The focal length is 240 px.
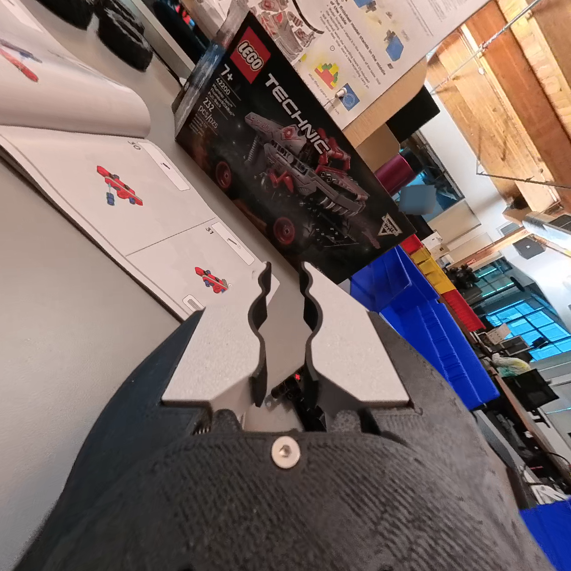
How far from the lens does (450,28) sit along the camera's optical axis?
0.35 metres

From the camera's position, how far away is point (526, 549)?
0.135ft

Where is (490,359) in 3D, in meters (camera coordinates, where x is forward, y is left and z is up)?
(4.073, -3.481, -1.266)

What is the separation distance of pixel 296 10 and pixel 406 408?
49.0 cm

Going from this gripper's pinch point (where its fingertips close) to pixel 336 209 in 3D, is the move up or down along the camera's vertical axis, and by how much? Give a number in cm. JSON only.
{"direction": "up", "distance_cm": 7.2}

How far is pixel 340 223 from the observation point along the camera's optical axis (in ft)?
0.92

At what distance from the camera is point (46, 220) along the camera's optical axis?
130 mm

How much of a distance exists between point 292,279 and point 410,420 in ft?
0.82

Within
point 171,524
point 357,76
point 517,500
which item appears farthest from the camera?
point 517,500

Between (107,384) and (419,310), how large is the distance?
0.60m

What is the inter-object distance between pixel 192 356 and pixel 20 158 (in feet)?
0.52

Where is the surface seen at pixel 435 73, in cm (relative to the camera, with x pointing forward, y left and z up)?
(496.9, -311.2, 439.5)

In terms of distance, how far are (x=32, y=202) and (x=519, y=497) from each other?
871 millimetres

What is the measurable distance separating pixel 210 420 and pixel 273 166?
0.866 feet

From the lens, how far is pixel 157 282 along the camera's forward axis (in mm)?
156

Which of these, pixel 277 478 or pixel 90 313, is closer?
pixel 277 478

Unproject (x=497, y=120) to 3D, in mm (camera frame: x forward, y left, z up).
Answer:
(4884, -4320, 3356)

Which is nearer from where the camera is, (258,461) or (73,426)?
(258,461)

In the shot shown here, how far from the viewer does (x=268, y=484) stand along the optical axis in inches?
1.78

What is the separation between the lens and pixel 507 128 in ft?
15.88

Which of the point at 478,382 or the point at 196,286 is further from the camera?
the point at 478,382

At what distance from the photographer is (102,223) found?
15.1cm

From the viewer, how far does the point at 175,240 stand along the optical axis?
189 millimetres

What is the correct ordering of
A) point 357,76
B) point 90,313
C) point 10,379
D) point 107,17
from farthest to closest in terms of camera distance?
point 357,76 → point 107,17 → point 90,313 → point 10,379

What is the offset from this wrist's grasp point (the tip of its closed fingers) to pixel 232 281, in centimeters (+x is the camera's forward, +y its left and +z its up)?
(6.0, 4.7, -1.1)

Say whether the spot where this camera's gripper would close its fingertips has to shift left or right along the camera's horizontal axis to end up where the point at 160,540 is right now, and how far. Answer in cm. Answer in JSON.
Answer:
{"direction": "left", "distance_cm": 2.0}

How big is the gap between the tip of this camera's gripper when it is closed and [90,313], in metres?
0.11
